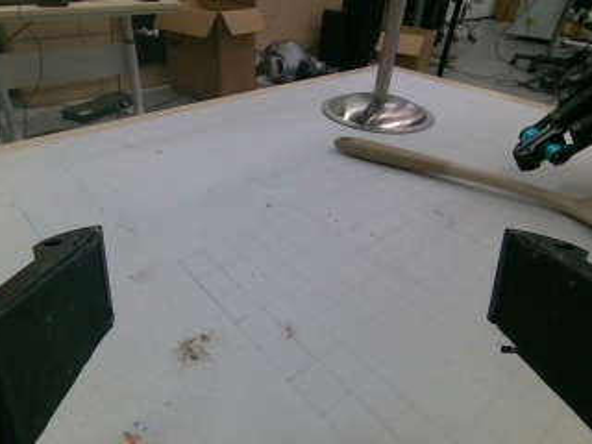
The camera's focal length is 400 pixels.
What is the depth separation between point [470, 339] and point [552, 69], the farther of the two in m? 2.977 m.
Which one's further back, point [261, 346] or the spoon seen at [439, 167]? The spoon seen at [439, 167].
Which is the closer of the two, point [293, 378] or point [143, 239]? Point [293, 378].
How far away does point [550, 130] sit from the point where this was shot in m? 0.369 m.
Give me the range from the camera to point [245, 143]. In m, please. 0.447 m.
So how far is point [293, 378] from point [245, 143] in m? 0.298 m.
